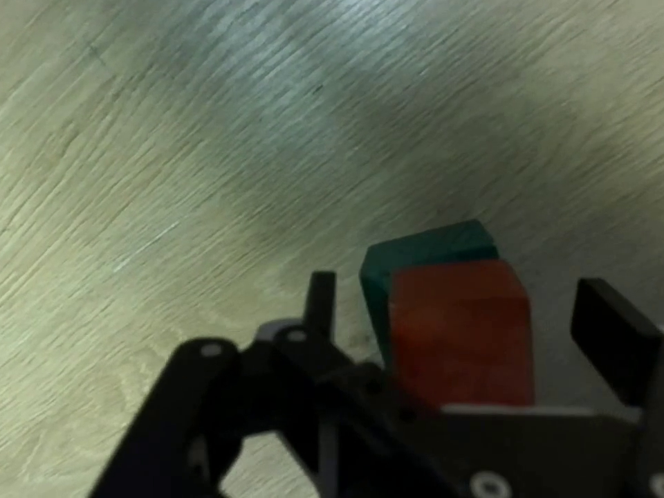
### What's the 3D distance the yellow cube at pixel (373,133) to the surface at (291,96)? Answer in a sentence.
I don't see a yellow cube.

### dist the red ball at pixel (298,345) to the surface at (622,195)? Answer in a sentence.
This image doesn't seem to have a red ball in it.

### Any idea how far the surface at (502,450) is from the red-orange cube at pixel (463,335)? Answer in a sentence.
They're about 7.0 cm apart.

